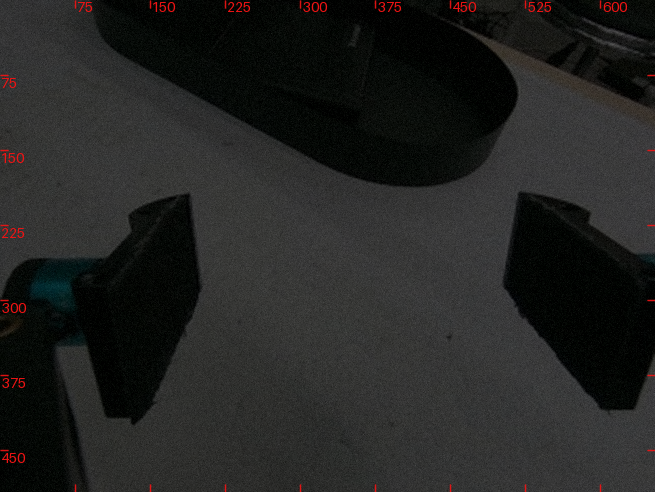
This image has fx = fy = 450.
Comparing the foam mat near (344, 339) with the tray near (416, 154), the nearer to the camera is the foam mat.
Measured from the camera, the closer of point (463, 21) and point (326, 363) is point (326, 363).
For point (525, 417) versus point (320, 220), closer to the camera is point (525, 417).
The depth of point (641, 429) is 17.4 centimetres.
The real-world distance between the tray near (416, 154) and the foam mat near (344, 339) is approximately 10.0 centimetres.
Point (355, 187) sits 23.3 centimetres from the camera.
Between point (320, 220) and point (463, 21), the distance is 182.7 centimetres.
